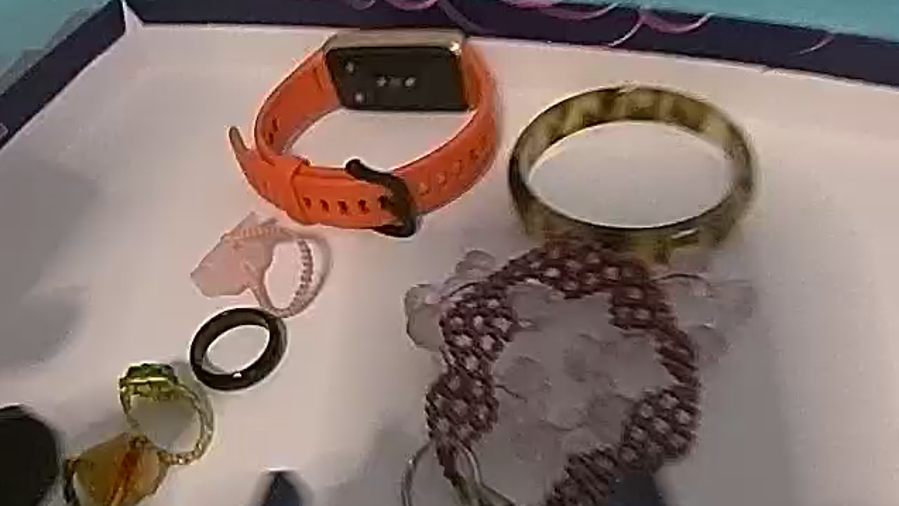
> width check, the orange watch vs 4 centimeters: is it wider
yes
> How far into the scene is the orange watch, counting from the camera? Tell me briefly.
The orange watch lies at roughly 23.6 centimeters from the camera.
